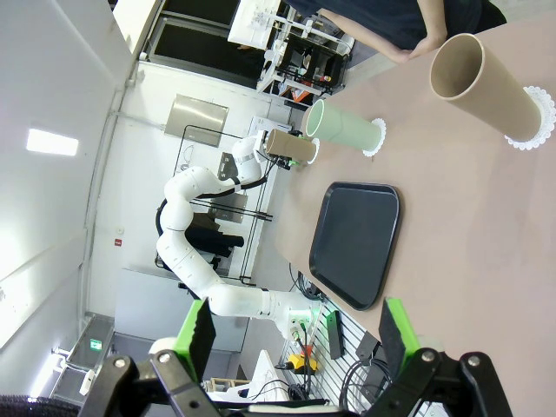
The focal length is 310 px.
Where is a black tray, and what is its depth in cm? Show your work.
Position in the image: (350, 255)
Edges: (340, 296), (367, 185)
Size in the image = sqrt((367 - 340)**2 + (296 - 185)**2) = 114 px
True size ~ 26.3 cm
Distance = focal length * true size / size in the image = 310 * 26.3 / 114 = 71.5 cm
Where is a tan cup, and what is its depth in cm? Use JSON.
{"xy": [475, 82], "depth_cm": 24.6}
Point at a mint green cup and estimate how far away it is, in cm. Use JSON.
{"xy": [339, 126], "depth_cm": 64.9}
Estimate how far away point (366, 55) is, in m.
2.67
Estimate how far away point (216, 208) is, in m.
4.55
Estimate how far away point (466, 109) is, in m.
0.30
